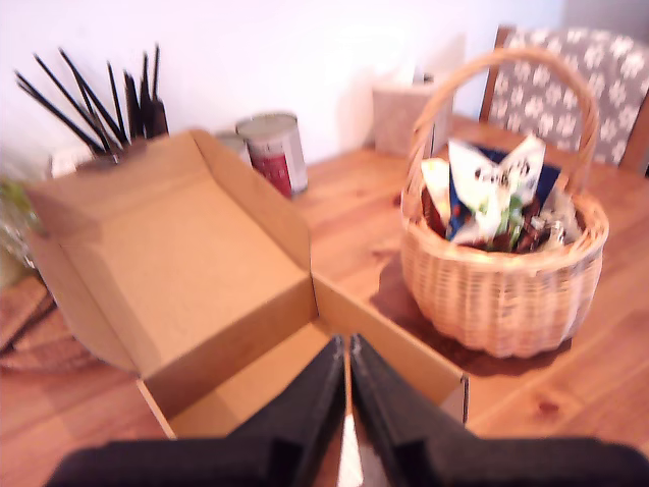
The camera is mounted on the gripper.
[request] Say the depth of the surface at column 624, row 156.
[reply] 698 millimeters
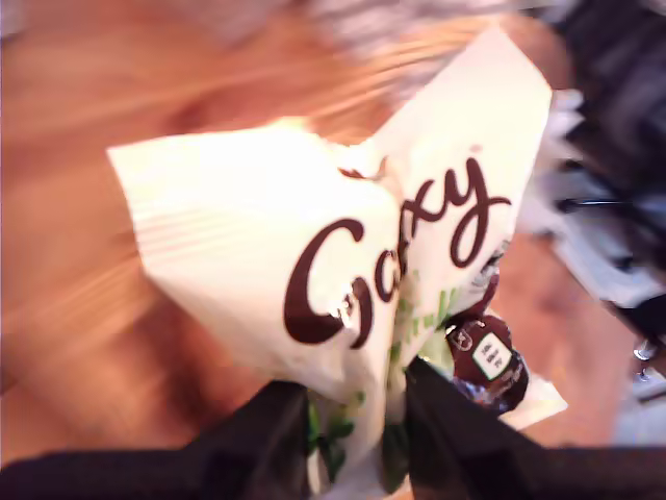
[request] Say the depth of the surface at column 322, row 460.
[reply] 108 millimeters
